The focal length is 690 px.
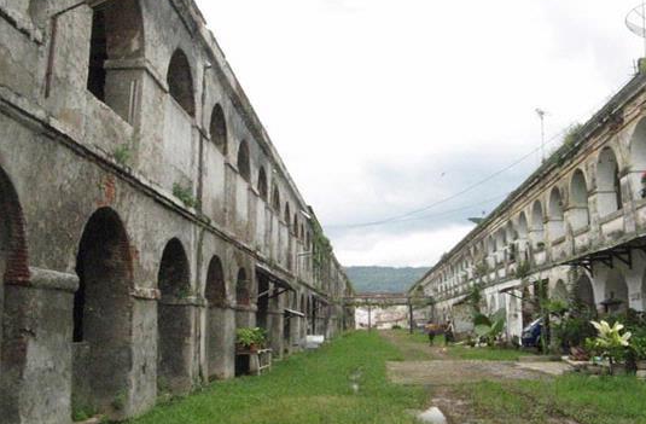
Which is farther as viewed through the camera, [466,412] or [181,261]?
[181,261]

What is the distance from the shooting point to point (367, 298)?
58805 millimetres

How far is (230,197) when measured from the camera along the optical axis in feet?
48.0

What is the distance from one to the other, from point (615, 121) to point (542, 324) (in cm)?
778

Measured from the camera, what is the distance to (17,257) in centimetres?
628

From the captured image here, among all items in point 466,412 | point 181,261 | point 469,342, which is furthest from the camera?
point 469,342

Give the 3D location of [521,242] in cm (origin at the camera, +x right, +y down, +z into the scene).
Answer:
(765, 117, 2644)

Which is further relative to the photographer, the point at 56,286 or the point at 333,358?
the point at 333,358

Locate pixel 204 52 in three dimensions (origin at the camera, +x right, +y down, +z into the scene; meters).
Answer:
(-2.15, -2.90, 12.61)

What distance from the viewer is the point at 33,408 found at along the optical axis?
629cm

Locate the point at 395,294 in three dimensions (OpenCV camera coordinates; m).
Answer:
(6.40, 7.24, 60.81)

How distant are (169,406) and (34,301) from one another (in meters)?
3.88

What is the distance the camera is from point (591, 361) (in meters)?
13.9

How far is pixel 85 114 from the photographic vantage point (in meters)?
7.72

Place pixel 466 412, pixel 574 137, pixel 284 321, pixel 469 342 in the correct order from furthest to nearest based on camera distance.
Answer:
pixel 469 342
pixel 284 321
pixel 574 137
pixel 466 412

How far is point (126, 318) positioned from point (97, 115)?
255 centimetres

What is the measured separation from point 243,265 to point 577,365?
24.6ft

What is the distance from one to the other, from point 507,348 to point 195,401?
18473 millimetres

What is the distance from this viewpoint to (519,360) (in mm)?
18843

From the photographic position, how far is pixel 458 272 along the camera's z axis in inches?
1730

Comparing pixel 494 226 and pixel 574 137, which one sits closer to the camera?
pixel 574 137

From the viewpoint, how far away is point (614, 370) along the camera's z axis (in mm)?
12662

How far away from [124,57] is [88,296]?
3.20m
